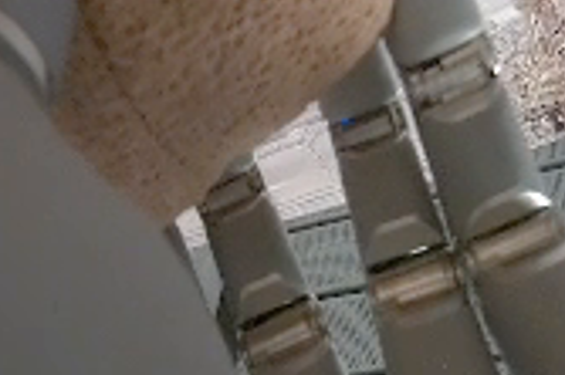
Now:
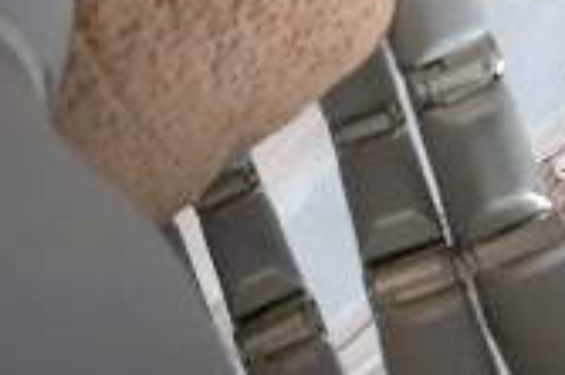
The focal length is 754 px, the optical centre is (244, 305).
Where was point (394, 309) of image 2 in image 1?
on the gripper
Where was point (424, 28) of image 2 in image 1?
moved
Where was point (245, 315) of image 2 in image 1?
on the gripper
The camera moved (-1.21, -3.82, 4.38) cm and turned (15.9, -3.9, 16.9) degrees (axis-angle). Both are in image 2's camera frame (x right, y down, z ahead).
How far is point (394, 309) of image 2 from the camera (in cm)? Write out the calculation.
Match in image 1: it moves with the camera, so can't triangulate
Estimated depth ~ 12.4 cm
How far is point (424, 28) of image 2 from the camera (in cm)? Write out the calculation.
Match in image 1: it moved, so can't triangulate
Estimated depth ~ 12.1 cm
